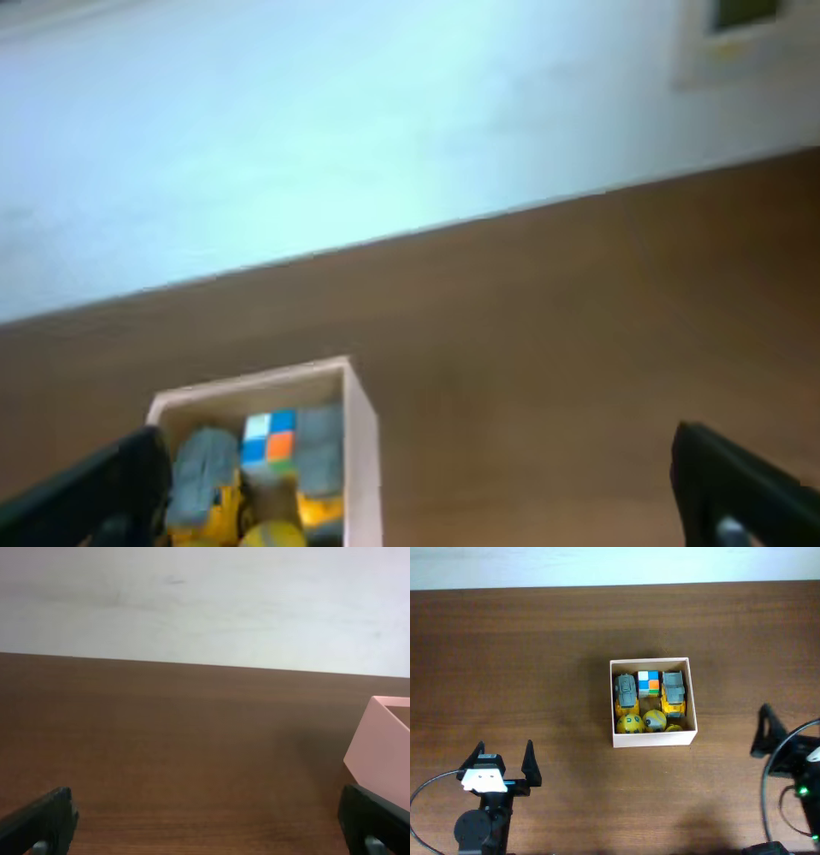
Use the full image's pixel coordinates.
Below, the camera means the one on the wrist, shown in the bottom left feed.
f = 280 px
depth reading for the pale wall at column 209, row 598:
21.7 in.
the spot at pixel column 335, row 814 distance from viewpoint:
11.7 in.
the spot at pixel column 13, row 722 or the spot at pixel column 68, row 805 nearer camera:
The spot at pixel column 68, row 805.
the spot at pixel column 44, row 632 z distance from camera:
22.5 in.
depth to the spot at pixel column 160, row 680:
21.1 in.
